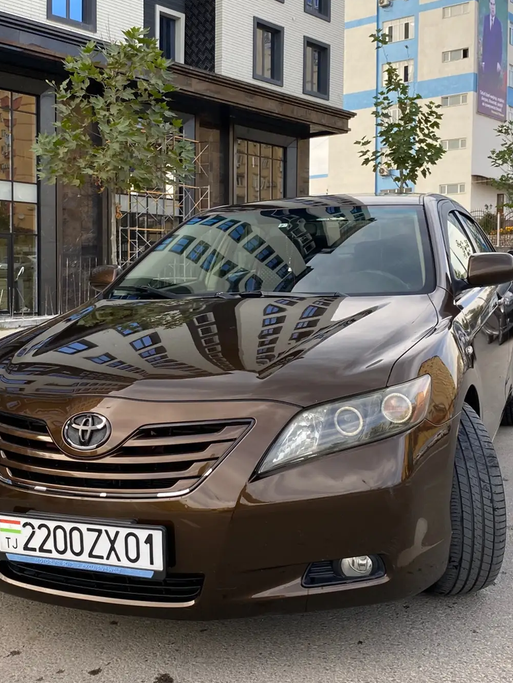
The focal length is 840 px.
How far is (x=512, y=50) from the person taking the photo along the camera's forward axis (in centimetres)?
5086

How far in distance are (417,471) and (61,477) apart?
3.24ft

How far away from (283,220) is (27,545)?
85.7 inches

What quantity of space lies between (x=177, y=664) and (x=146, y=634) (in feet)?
0.76

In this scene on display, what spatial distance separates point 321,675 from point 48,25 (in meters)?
17.7

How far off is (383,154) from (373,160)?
465 millimetres

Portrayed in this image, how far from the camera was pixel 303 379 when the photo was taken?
239cm

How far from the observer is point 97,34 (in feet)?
63.7

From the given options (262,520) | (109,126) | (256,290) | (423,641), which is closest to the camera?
(262,520)

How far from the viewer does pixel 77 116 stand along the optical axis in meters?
12.5

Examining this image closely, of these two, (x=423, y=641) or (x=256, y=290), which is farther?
(x=256, y=290)

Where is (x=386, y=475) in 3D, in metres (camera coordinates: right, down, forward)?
(0.35, 0.36, 2.29)

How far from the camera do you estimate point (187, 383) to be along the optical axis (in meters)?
2.39

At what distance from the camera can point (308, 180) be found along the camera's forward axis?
25.7m

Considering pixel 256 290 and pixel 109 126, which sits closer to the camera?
pixel 256 290

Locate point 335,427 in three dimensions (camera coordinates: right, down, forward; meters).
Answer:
(0.22, 0.23, 2.31)

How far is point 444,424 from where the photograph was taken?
252 cm

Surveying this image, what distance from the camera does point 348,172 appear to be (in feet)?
183

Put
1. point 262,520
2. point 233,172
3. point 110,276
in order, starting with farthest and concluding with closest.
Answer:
point 233,172 > point 110,276 > point 262,520

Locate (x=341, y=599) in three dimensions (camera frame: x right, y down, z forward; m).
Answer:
(0.23, 0.70, 2.32)

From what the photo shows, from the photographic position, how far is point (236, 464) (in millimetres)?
2238

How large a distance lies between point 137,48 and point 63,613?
10070 millimetres

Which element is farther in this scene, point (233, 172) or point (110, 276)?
point (233, 172)
